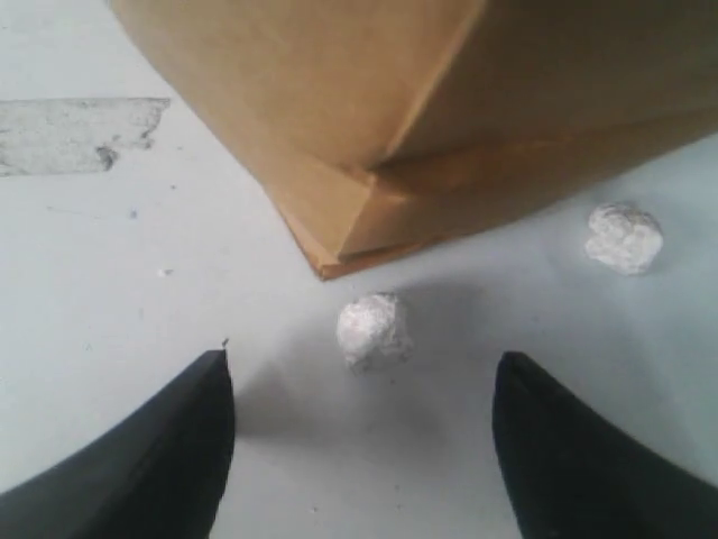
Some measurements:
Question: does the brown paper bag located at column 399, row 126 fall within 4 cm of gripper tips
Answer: No

